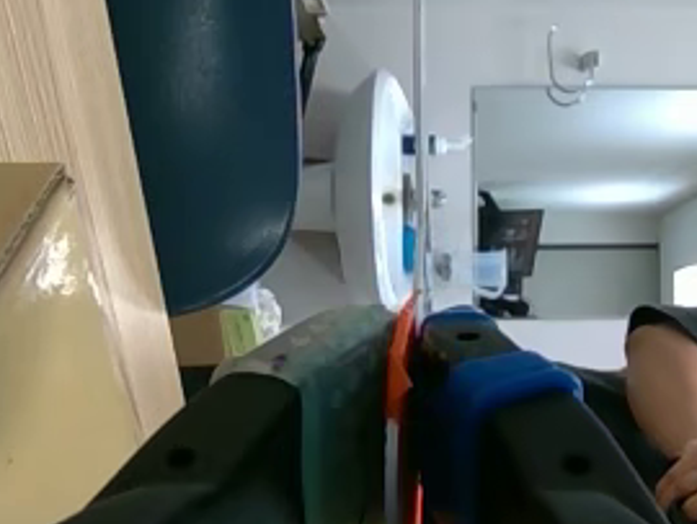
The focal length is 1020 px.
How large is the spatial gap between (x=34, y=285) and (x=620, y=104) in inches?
100.60

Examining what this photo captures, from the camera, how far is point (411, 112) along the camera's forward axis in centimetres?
260.2

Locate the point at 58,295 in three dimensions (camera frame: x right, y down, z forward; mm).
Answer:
(-49, 6, 182)

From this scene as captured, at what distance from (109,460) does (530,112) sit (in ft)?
8.322

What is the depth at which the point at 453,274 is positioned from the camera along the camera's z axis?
8.309ft

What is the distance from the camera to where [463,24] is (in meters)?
2.591

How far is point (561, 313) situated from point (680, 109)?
77.3 centimetres

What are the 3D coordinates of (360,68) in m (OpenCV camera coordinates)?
(0.035, -0.490, 2.628)

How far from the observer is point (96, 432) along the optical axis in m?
0.198

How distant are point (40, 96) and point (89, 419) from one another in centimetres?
27.3

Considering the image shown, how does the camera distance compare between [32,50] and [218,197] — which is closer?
[32,50]

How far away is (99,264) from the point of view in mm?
498

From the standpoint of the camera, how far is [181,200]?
59.0 centimetres

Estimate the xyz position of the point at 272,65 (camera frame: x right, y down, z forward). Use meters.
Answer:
(-0.042, -0.113, 0.604)

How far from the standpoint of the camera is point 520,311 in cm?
295.6

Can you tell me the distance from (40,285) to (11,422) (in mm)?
24

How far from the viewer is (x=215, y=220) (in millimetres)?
605

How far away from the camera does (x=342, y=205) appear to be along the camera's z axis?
2.296m

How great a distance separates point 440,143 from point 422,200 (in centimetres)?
14.7
